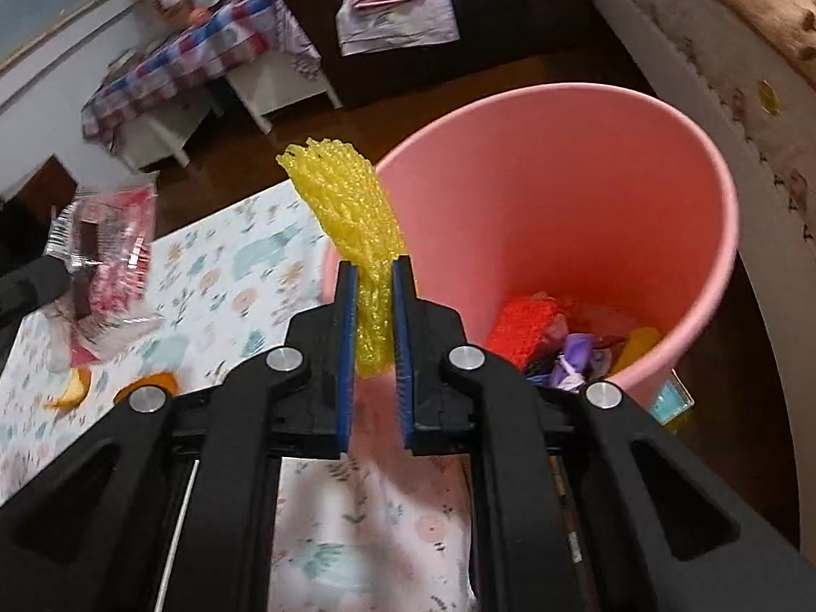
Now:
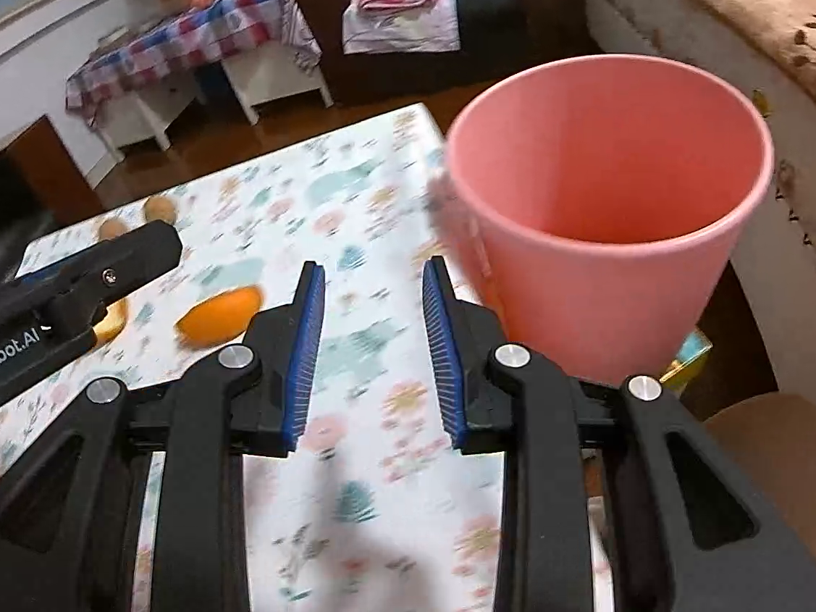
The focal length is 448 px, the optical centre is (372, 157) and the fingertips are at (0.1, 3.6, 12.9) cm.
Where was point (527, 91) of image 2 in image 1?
[467, 129]
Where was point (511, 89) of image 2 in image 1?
[449, 127]
